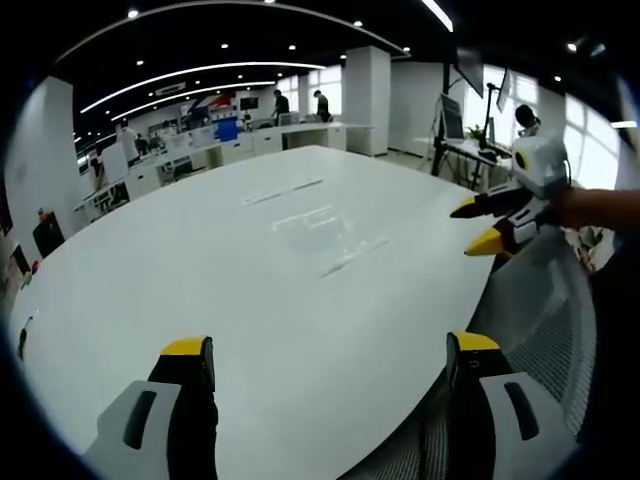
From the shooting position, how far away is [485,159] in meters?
0.65

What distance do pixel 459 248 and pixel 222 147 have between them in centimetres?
242.7

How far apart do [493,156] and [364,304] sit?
874 mm

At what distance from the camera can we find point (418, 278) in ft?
1.08

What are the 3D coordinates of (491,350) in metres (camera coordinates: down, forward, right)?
(0.052, 0.068, 0.079)

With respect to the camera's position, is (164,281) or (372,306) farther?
(164,281)

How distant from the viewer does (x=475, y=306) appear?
0.27 metres

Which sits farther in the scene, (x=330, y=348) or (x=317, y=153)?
(x=317, y=153)

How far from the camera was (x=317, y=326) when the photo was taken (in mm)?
263

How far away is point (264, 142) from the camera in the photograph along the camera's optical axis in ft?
7.65

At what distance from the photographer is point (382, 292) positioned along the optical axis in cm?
30.8

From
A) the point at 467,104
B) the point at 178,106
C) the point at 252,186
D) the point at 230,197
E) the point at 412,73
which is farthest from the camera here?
the point at 178,106

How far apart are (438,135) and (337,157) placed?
1.741 ft

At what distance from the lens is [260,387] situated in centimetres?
18.9

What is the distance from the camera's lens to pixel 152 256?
375mm

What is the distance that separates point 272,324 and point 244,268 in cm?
13.3

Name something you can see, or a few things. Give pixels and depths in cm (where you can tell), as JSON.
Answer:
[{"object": "clear resealable bag", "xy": [326, 233]}, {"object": "thin strip", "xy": [283, 192], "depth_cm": 63.2}, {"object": "white table", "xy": [200, 270], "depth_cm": 34.5}]

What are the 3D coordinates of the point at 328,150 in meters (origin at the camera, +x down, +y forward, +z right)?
(-0.539, 1.181, 0.013)
